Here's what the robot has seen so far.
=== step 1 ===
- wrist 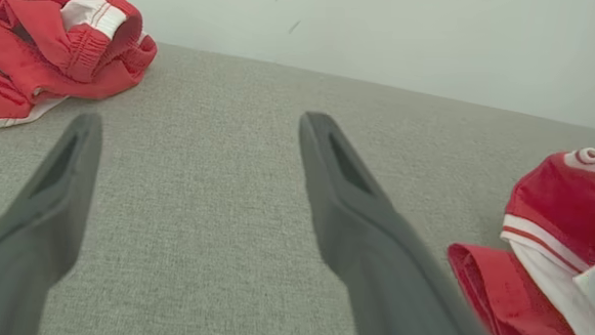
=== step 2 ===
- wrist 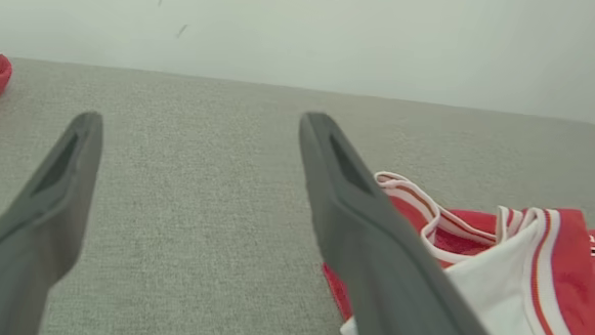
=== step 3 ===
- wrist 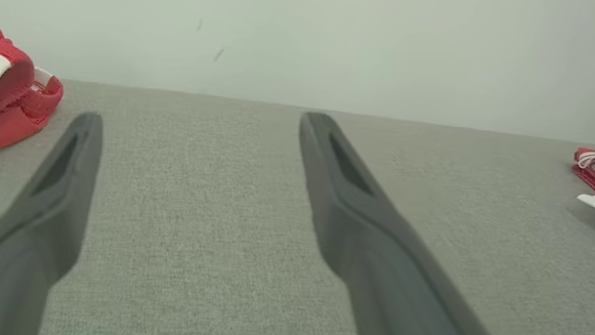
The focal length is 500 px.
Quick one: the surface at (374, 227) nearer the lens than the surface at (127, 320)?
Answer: Yes.
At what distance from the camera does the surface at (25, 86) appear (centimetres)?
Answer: 30.8 centimeters.
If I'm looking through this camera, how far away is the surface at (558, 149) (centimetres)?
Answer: 63.0 centimeters.
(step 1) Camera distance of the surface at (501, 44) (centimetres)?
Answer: 69.9 centimeters.
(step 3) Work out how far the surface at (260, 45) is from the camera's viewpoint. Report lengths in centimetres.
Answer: 62.5 centimeters.
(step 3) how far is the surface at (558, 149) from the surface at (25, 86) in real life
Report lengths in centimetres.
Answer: 57.7 centimeters.
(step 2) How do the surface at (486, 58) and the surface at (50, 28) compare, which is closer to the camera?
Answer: The surface at (50, 28).
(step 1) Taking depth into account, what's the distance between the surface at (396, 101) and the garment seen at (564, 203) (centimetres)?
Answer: 21.6 centimeters.
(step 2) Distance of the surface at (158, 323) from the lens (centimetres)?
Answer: 23.6 centimeters.
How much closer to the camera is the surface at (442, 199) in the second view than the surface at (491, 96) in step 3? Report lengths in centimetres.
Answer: 36.6 centimeters.
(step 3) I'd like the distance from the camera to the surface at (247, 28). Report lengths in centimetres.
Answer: 60.9 centimeters.
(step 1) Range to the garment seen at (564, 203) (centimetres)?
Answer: 31.3 centimeters.
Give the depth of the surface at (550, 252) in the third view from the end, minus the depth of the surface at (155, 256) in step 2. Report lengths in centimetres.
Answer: 4.4 centimeters.
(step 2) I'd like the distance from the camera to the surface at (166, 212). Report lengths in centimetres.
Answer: 29.3 centimeters.
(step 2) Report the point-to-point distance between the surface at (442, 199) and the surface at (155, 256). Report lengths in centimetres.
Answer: 22.9 centimeters.
